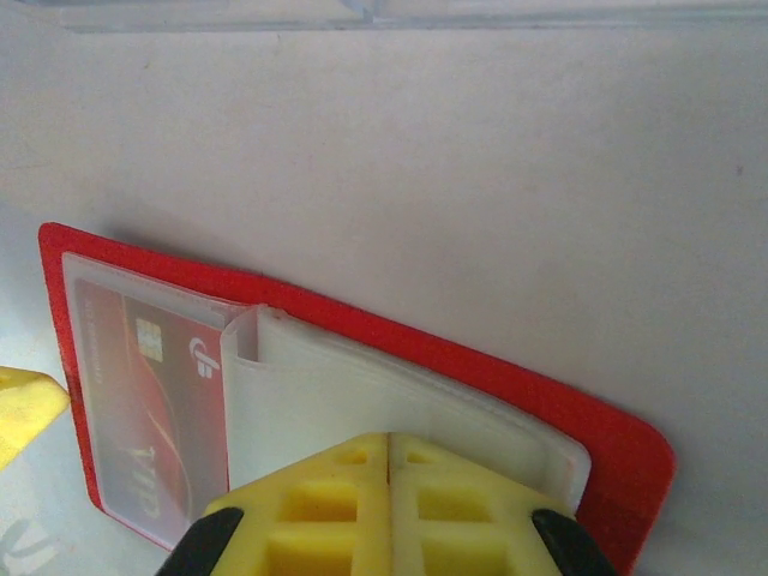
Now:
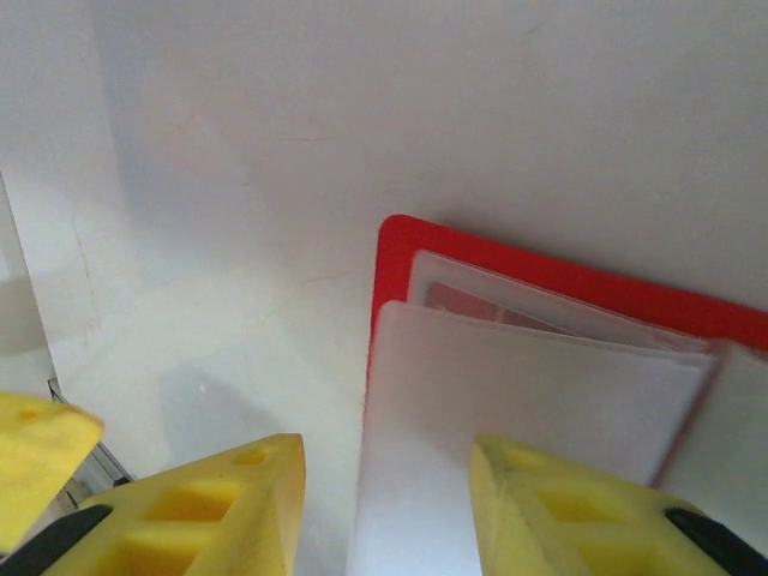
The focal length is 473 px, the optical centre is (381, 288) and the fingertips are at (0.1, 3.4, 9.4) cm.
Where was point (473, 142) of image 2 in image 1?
[134, 158]
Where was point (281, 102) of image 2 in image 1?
[3, 131]
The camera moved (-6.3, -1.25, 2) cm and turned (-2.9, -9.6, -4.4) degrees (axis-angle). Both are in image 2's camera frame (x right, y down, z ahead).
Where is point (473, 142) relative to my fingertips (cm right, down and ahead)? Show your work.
In image 1: (134, 158)
Lens distortion: small
With the camera's turn undone = (134, 158) rotated by (2.9, 9.6, 4.4) degrees = (235, 127)
Shift in x = 235 - 473 = -238 px
Pixels from centre = 235 - 381 = -146 px
Depth = (focal length × move right - pixels from centre × move ahead) / shift = (473 × (-6.3) - (-146) × 2) / (-238) = (-2979.9 - (-292)) / (-238) = -2687.9 / (-238) = 11.3 cm
Right of the camera = (x - centre x) × depth / focal length = (473 - 381) × 11.3 / 473 = 2.2 cm
Down from the camera = (y - centre y) × depth / focal length = (142 - 288) × 11.3 / 473 = -3.5 cm
Offset = (right, down, depth) - fingertips = (2.2, -3.5, 11.3) - (0.1, 3.4, 9.4) = (2.1, -6.9, 1.9) cm
Would closing now pinch that exact spot? no
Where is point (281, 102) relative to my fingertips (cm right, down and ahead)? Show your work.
In image 1: (3, 131)
Lens distortion: small
With the camera's turn undone = (3, 131) rotated by (2.9, 9.6, 4.4) degrees = (125, 99)
Shift in x = 125 - 281 = -156 px
Pixels from centre = 125 - 381 = -256 px
Depth = (focal length × move right - pixels from centre × move ahead) / shift = (473 × (-6.3) - (-256) × 2) / (-156) = (-2979.9 - (-512)) / (-156) = -2467.9 / (-156) = 15.8 cm
Right of the camera = (x - centre x) × depth / focal length = (281 - 381) × 15.8 / 473 = -3.3 cm
Down from the camera = (y - centre y) × depth / focal length = (102 - 288) × 15.8 / 473 = -6.2 cm
Offset = (right, down, depth) - fingertips = (-3.3, -6.2, 15.8) - (0.1, 3.4, 9.4) = (-3.4, -9.6, 6.4) cm
Would closing now pinch that exact spot? no
